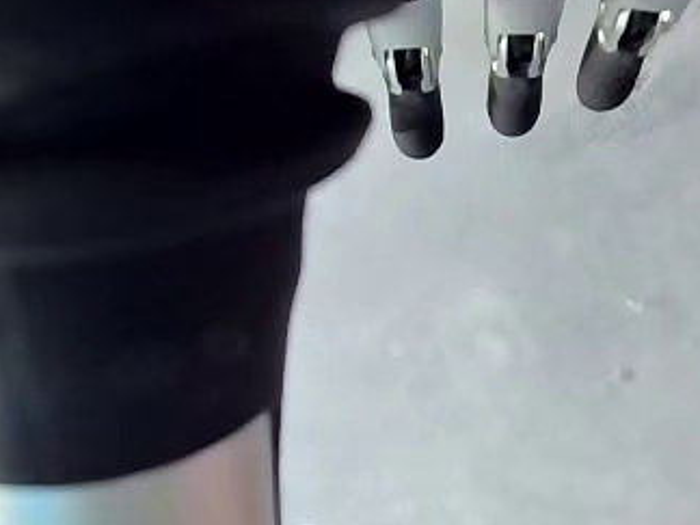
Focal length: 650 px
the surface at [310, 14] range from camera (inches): 2.3
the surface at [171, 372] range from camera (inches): 2.5
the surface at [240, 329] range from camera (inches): 2.6
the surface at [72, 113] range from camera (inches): 2.0
